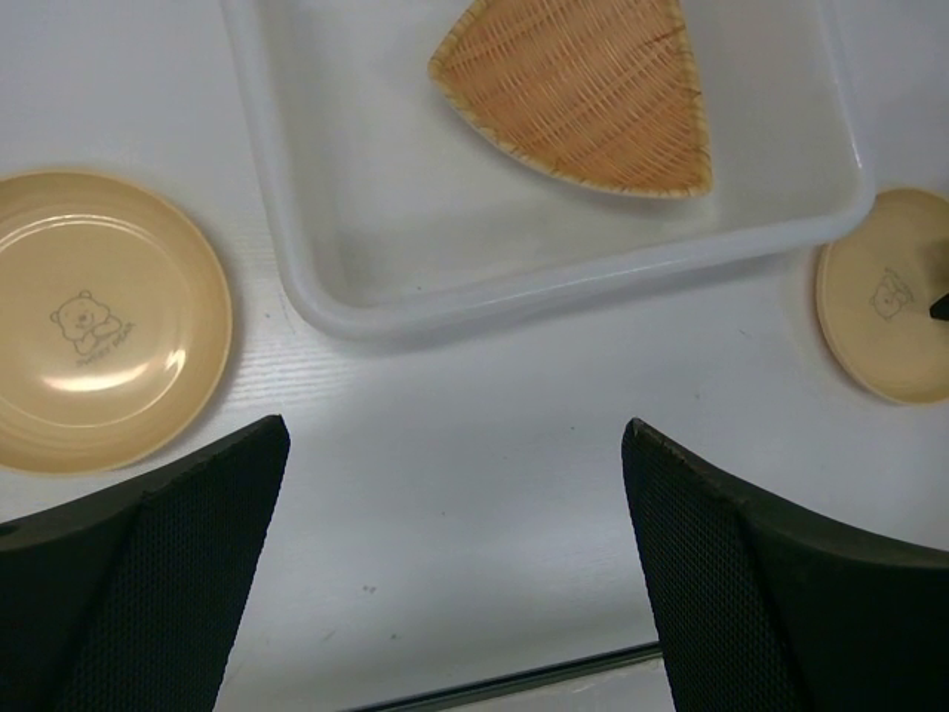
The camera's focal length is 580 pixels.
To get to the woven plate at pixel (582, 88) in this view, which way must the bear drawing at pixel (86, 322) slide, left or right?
right
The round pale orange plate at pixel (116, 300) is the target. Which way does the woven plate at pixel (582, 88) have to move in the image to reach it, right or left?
left
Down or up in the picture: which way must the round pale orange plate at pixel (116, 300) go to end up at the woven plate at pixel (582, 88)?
up
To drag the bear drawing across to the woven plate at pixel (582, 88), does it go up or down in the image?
up
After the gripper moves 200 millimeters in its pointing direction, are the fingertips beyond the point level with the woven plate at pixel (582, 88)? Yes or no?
no
